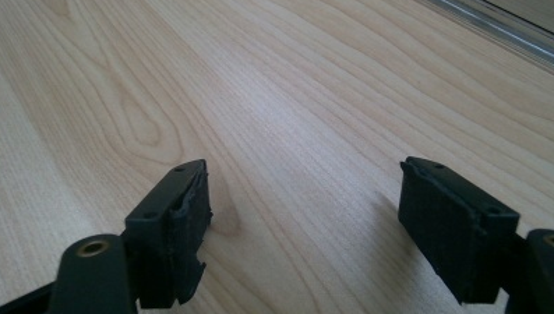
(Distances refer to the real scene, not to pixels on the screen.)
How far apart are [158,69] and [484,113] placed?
14.7 cm

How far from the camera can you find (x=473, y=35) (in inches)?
6.02

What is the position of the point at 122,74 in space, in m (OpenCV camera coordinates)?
(-0.072, -0.038, 0.141)

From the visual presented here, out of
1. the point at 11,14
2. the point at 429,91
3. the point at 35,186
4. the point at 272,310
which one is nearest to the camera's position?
the point at 272,310

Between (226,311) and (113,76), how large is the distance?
116 millimetres

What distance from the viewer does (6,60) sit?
147 millimetres

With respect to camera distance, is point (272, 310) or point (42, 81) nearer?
point (272, 310)

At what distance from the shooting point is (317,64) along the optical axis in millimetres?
143

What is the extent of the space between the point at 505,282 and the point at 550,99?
4.44 inches

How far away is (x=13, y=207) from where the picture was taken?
108 mm

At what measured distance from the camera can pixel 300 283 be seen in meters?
0.095

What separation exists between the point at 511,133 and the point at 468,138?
1.9cm

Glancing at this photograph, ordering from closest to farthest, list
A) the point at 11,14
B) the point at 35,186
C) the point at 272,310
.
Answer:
the point at 272,310 → the point at 35,186 → the point at 11,14

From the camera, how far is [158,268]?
63 millimetres

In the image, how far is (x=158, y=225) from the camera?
0.061m

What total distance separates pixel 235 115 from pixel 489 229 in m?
0.096

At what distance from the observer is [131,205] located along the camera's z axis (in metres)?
0.108

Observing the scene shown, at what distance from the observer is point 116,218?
0.347 feet

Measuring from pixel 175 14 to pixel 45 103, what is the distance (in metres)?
0.078

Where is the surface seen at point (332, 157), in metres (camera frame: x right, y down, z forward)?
(0.022, 0.000, 0.118)

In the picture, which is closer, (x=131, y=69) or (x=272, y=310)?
(x=272, y=310)

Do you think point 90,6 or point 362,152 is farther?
point 90,6

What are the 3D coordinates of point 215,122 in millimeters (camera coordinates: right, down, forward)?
(-26, -15, 127)
